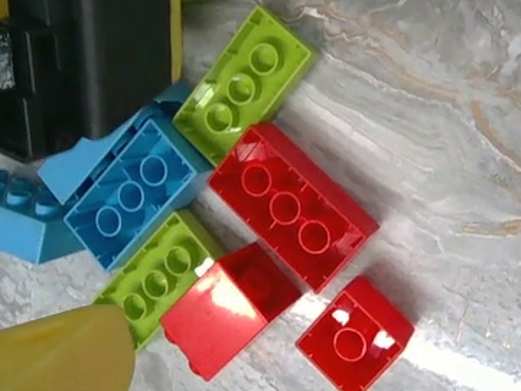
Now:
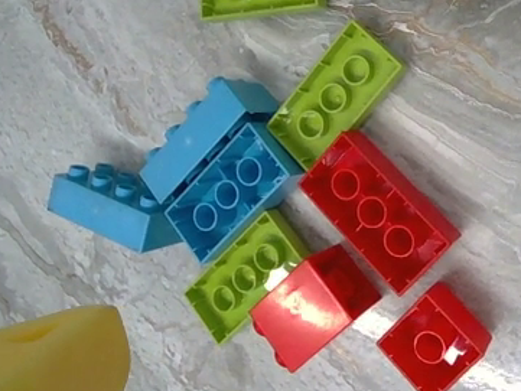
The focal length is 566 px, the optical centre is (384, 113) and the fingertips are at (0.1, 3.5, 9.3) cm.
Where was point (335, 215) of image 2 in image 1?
[247, 213]
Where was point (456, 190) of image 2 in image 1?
[374, 180]
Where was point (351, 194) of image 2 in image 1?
[263, 190]
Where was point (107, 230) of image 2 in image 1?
[0, 241]
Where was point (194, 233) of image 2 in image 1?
[97, 239]
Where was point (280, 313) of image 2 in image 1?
[193, 319]
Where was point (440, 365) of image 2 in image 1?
[362, 362]
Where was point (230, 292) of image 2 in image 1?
[141, 299]
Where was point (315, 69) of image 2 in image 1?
[221, 59]
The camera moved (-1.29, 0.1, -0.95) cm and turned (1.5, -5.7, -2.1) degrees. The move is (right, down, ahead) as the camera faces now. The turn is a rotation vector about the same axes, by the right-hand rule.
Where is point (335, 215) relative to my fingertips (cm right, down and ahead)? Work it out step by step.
Same point in image 1: (247, 213)
Lens distortion: small
With the camera's turn undone = (247, 213) rotated by (-1.5, 5.7, 2.1) degrees = (301, 222)
Parallax in x = 301 − 335 = -34 px
Pixels from centre = 301 − 384 = -83 px
Depth = (focal length × move right − pixels from centre × move ahead) ÷ parallax = (566 × (-1.29) − (-83) × (-0.95)) ÷ (-34) = (-730.14 − 78.85) ÷ (-34) = -808.99 ÷ (-34) = 23.8 cm
Right of the camera = (x − centre x) × depth ÷ focal length = (335 − 384) × 23.8 ÷ 566 = -2.1 cm
Down from the camera = (y − centre y) × depth ÷ focal length = (215 − 113) × 23.8 ÷ 566 = 4.3 cm
From the fingertips = (right, down, depth) − fingertips = (-2.1, 4.3, 23.8) − (0.1, 3.5, 9.3) = (-2.2, 0.8, 14.5) cm
Between the fingers? no
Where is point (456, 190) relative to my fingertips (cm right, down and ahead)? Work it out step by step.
Same point in image 1: (374, 180)
Lens distortion: small
With the camera's turn undone = (374, 180) rotated by (-1.5, 5.7, 2.1) degrees = (428, 196)
Parallax in x = 428 − 456 = -28 px
Pixels from centre = 428 − 384 = 44 px
Depth = (focal length × move right − pixels from centre × move ahead) ÷ parallax = (566 × (-1.29) − 44 × (-0.95)) ÷ (-28) = (-730.14 − (-41.8)) ÷ (-28) = -688.34 ÷ (-28) = 24.6 cm
Right of the camera = (x − centre x) × depth ÷ focal length = (456 − 384) × 24.6 ÷ 566 = 3.1 cm
Down from the camera = (y − centre y) × depth ÷ focal length = (190 − 113) × 24.6 ÷ 566 = 3.3 cm
From the fingertips = (right, down, depth) − fingertips = (3.1, 3.3, 24.6) − (0.1, 3.5, 9.3) = (3.0, -0.2, 15.3) cm
Between the fingers? no
